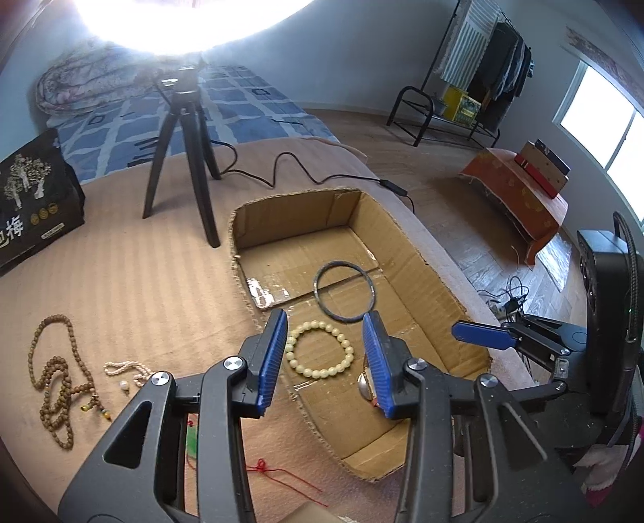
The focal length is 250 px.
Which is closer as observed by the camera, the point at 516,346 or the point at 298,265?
the point at 516,346

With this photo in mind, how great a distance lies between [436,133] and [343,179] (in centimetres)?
211.5

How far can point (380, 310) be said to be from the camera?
0.869 feet

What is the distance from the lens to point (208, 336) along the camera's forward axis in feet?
0.678

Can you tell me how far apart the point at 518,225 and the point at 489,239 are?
37.1 centimetres

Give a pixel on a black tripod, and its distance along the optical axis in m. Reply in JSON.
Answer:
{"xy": [193, 159], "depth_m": 0.222}

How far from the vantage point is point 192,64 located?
16.4 cm

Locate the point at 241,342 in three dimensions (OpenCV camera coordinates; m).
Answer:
(-0.076, 0.082, 0.212)

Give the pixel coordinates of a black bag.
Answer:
(32, 201)

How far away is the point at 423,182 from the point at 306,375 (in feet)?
4.146

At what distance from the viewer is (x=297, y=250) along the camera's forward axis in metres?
0.287

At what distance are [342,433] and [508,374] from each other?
0.261 metres

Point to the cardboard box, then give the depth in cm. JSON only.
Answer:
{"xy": [406, 241], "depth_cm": 26.2}

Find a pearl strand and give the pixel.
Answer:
[124, 368]

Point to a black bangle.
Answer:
(318,282)

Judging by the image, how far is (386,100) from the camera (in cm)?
175.1

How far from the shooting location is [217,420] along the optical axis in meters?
0.051

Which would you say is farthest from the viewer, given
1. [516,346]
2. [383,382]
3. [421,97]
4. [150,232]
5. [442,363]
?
[421,97]

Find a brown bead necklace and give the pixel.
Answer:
(52,381)

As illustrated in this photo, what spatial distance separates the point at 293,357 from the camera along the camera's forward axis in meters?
0.210

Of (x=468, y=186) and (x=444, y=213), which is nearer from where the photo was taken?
(x=444, y=213)

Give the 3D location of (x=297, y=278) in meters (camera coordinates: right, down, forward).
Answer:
(-0.028, 0.026, 0.262)

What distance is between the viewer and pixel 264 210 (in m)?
0.251
